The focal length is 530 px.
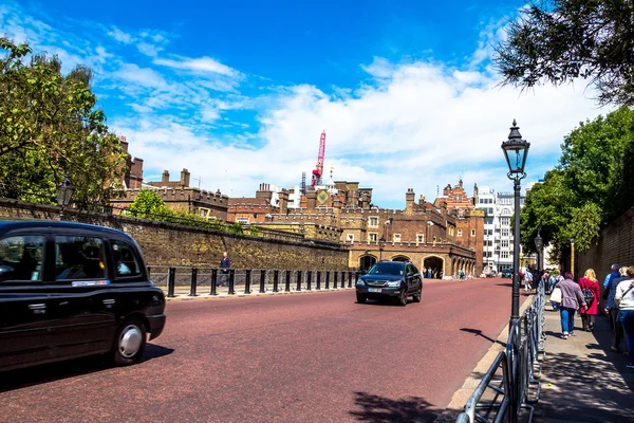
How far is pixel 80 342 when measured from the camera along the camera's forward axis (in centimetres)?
631

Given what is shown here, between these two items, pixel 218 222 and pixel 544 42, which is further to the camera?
pixel 218 222

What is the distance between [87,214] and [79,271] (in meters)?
17.0

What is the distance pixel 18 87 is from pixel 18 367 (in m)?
14.1

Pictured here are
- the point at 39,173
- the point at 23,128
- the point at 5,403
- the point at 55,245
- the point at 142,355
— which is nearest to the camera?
the point at 5,403

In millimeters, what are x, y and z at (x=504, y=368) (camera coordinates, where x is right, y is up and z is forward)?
(1419, -1187, 4047)

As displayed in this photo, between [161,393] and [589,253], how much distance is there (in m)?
27.4

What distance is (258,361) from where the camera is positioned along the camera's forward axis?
786 centimetres

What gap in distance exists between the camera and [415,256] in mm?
73375

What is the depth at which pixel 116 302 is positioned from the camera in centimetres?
683

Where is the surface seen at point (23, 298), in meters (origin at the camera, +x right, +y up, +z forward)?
(-3.07, -0.91, 5.61)

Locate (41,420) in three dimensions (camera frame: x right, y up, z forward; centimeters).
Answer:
(-240, -182, 466)

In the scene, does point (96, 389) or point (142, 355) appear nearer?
point (96, 389)

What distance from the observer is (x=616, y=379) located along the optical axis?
7.82m

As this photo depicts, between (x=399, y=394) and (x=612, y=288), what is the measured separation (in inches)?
286

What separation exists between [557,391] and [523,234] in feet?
166

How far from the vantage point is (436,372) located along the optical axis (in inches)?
309

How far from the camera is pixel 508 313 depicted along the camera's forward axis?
62.6ft

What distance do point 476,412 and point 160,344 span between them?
23.4 feet

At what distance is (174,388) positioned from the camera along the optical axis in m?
6.04

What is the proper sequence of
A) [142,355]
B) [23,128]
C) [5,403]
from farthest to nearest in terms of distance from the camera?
[23,128] > [142,355] > [5,403]

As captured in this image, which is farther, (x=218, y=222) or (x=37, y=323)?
(x=218, y=222)

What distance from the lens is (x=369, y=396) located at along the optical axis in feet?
20.5
